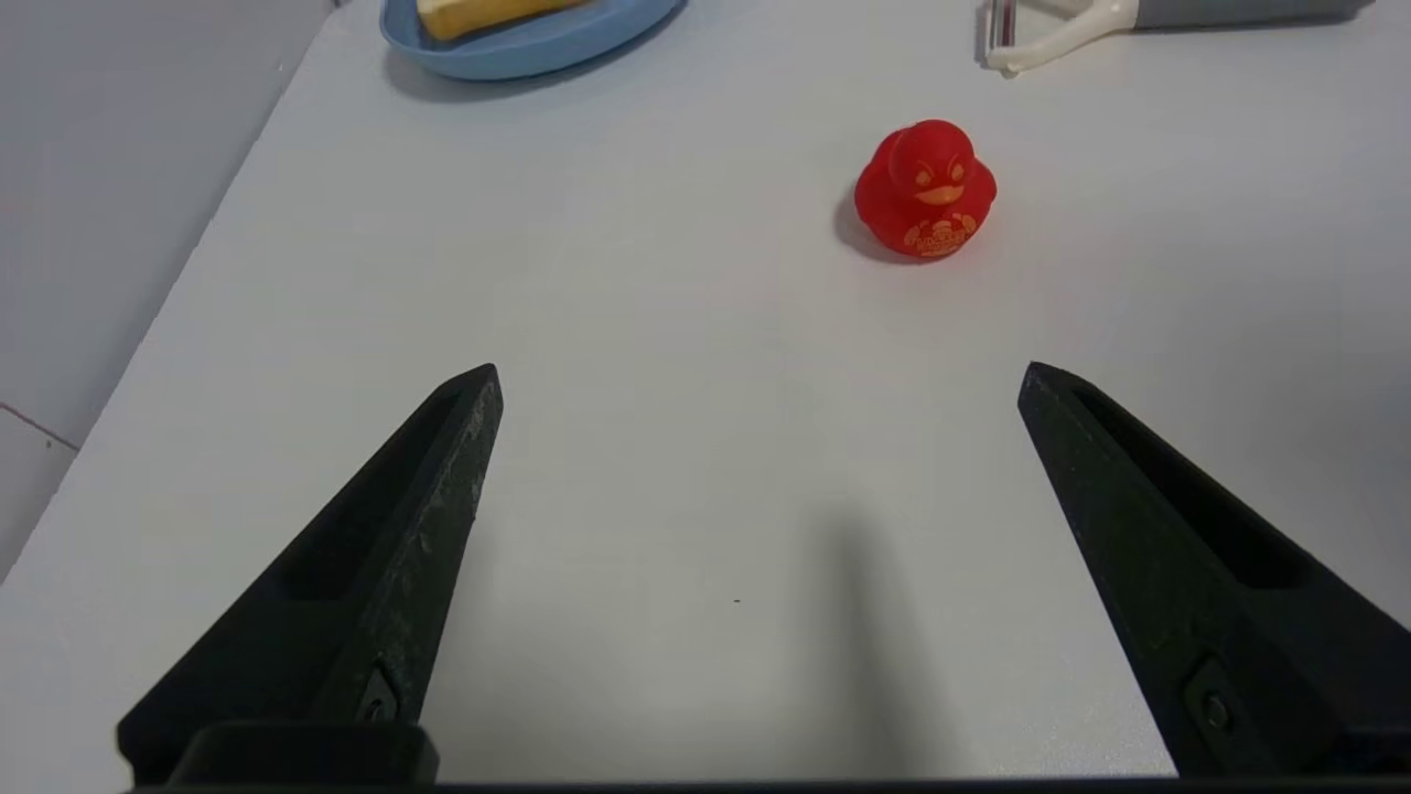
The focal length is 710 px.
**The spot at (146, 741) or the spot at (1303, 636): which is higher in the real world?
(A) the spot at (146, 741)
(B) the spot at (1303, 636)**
(A) the spot at (146, 741)

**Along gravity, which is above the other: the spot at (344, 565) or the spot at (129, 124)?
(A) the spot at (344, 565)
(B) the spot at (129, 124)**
(A) the spot at (344, 565)

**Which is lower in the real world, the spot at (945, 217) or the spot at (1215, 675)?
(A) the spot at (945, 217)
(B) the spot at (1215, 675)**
(A) the spot at (945, 217)

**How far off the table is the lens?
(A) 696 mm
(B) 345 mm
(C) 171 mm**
(C) 171 mm

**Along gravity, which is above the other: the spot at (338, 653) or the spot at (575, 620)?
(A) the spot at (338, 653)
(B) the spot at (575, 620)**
(A) the spot at (338, 653)

